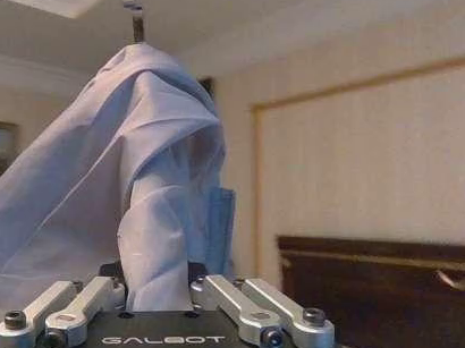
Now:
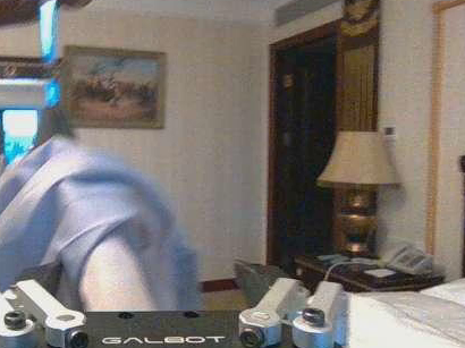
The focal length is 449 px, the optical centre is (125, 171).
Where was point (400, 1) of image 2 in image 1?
[226, 100]
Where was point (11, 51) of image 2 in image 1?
out of view
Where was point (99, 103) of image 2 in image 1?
out of view
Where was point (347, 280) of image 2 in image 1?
out of view
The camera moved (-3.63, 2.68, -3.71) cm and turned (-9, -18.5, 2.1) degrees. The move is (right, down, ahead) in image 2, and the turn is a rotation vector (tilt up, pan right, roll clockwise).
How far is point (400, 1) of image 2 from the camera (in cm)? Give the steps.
Match in image 1: (226, 100)
Lens distortion: small
Without the rotation = (226, 100) rotated by (9, 18.5, -2.1) degrees = (401, 1)
Disparity in x = 401 − 400 = 1 px, too small to triangulate
Estimated depth ≈ 258.4 cm
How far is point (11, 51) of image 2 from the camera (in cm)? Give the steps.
Match in image 1: out of view, so can't triangulate
Estimated depth ≈ 330.6 cm
